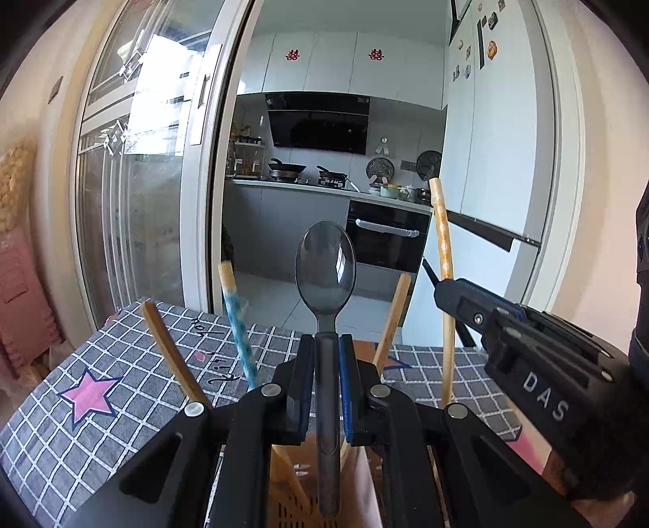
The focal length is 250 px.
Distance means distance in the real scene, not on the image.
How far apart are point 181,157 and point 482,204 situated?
0.77m

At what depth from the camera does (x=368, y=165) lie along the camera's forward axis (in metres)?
2.06

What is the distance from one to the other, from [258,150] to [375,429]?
2502mm

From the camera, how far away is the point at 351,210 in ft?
5.73

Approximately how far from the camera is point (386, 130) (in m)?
1.91

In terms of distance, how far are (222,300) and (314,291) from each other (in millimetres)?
500

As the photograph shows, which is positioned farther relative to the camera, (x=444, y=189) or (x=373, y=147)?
(x=373, y=147)

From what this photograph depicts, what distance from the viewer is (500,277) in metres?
0.47

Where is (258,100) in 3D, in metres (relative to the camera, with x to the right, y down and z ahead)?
(-0.628, -1.615, 1.812)

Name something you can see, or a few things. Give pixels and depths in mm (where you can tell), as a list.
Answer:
- spoon (325, 276): 132 mm
- tablecloth (81, 410)

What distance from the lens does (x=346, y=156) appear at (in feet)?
6.79

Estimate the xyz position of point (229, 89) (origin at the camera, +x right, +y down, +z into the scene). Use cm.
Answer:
(-18.5, -35.8, 34.9)

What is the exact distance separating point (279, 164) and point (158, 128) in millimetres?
1523

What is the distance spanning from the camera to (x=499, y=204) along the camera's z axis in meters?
0.50

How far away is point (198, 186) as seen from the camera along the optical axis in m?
0.40

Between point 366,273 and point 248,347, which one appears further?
point 366,273

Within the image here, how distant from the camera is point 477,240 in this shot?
623 millimetres
